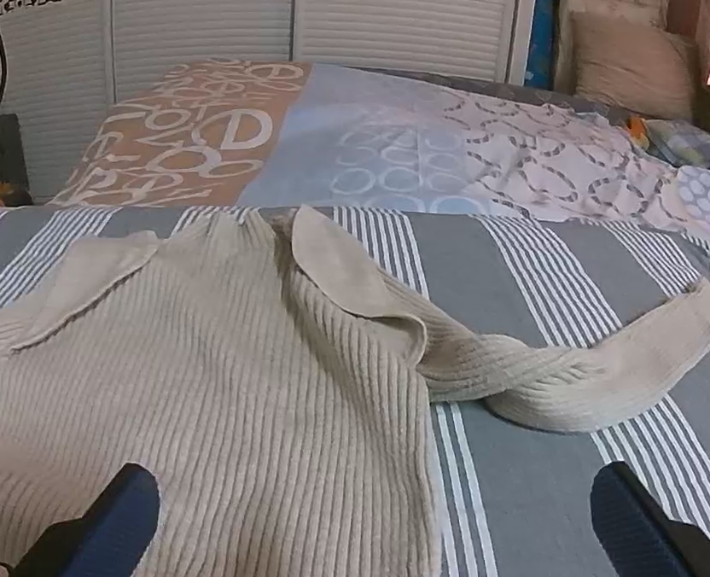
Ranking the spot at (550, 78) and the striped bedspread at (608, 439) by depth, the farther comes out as the spot at (550, 78).
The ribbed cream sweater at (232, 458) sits 28.5 cm from the camera.
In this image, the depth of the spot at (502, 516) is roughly 26.5 cm.
